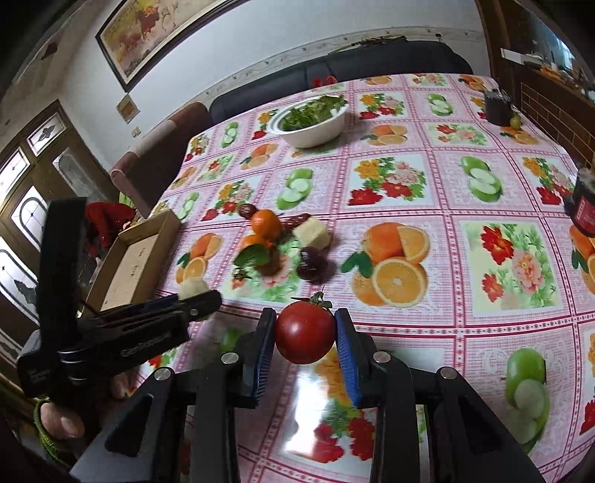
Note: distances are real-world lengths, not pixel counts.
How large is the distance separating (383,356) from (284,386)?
0.113 m

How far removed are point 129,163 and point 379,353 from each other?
5.163 feet

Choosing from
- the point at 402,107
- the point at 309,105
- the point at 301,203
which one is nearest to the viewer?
the point at 301,203

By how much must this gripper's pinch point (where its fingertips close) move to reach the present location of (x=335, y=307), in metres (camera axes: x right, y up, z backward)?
(0.026, -0.006, -0.058)

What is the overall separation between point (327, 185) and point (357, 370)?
0.255 meters

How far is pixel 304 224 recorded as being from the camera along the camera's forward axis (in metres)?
0.221

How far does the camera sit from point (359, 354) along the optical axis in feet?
0.258

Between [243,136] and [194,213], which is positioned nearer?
[194,213]

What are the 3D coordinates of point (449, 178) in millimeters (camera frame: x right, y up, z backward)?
(175, 93, -223)

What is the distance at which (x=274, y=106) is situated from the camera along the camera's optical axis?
0.479 metres

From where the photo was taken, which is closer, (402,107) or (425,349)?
(425,349)

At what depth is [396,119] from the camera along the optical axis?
0.344 metres

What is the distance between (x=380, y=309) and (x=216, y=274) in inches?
7.51

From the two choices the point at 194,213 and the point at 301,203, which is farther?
the point at 194,213

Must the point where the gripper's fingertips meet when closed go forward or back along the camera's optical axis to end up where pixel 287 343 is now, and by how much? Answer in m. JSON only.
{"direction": "back", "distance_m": 0.025}

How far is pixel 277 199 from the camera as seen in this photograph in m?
0.312

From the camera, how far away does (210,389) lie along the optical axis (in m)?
0.059

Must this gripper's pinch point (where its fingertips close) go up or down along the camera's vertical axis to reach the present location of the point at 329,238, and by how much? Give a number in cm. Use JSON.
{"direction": "up", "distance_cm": 5.3}

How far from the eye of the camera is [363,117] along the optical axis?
1.242 ft

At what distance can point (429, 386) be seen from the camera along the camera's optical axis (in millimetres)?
62

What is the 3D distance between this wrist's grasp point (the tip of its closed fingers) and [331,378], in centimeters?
6.1

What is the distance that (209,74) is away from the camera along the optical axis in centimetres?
132.2

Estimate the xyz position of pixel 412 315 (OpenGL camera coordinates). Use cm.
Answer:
(8.3, -4.6, -15.7)

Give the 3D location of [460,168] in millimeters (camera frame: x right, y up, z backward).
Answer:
(199, 111, -224)

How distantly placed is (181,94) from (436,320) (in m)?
2.354

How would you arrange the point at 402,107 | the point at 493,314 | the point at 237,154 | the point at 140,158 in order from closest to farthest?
the point at 493,314 → the point at 402,107 → the point at 237,154 → the point at 140,158

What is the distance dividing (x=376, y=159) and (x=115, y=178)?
154.1cm
